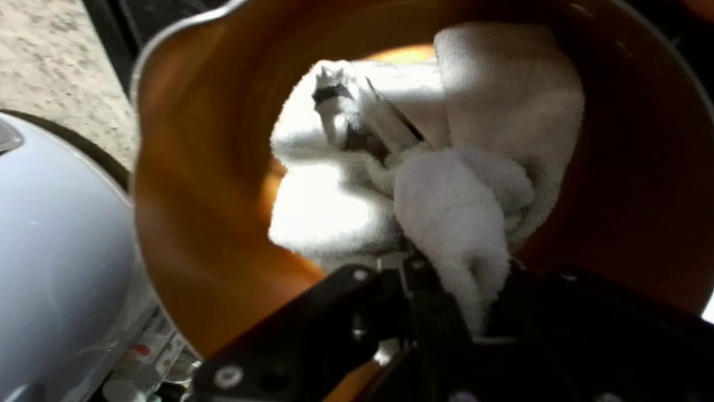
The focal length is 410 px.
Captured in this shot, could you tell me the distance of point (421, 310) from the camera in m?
0.098

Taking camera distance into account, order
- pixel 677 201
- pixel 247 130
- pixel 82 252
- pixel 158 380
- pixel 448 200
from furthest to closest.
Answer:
pixel 158 380, pixel 82 252, pixel 247 130, pixel 677 201, pixel 448 200

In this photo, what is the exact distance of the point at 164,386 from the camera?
438 millimetres

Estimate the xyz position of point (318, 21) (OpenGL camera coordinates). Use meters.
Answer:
(-0.023, 0.099, -0.225)

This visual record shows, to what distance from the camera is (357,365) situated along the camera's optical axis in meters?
0.118

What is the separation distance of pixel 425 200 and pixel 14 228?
0.279 m

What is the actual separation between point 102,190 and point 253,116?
16.9cm

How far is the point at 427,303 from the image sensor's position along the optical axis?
10.0 centimetres

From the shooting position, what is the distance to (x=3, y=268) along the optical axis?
0.251 metres

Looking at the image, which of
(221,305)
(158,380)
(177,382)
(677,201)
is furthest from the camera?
(177,382)

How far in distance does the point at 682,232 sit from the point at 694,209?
0.039 feet

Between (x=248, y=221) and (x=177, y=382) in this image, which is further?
(x=177, y=382)

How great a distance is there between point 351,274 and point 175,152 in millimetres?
107

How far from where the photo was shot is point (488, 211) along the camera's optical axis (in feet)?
0.420

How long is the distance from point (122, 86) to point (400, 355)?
0.883ft

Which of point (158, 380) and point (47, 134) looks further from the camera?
point (158, 380)

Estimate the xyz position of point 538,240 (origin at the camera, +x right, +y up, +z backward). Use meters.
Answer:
(0.113, -0.025, -0.260)

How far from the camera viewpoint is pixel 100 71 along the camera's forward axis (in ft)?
1.061

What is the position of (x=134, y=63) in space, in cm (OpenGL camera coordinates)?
(-14.5, 8.9, -26.3)

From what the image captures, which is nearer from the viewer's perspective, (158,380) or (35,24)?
(35,24)

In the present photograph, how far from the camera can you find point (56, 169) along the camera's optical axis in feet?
1.009

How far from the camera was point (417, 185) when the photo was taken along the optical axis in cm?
13.8

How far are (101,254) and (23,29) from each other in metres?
0.182
